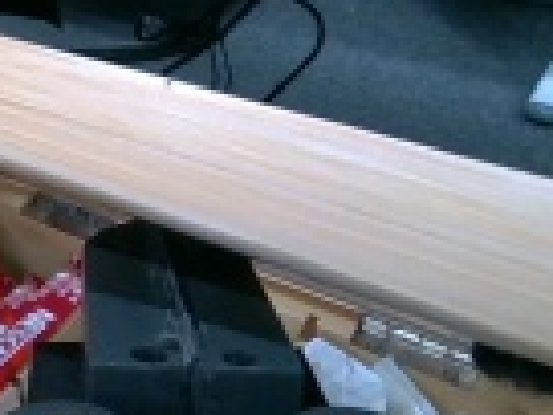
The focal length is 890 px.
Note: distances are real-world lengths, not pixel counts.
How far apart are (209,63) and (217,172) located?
65.44 inches

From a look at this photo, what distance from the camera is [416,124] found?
1.57 metres

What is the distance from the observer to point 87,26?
179.3cm

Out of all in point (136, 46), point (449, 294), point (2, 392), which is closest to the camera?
point (449, 294)

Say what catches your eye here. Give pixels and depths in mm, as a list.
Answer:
- raised wooden lid [38,128]: 91 mm

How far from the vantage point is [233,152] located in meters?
0.09

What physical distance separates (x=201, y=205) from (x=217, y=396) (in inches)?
0.72

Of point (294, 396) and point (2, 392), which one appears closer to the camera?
point (294, 396)

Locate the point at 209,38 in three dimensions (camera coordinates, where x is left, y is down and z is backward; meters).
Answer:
(0.138, -0.330, -1.769)

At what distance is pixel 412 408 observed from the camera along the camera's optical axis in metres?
0.28

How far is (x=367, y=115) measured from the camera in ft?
5.23

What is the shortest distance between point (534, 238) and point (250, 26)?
5.846ft

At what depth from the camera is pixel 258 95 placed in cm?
163.8

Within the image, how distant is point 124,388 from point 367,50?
1.71m

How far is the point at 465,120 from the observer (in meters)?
1.58

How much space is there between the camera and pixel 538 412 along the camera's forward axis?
0.838 feet

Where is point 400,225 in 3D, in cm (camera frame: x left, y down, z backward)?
(-1.0, 0.2, -8.0)

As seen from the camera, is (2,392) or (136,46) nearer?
(2,392)
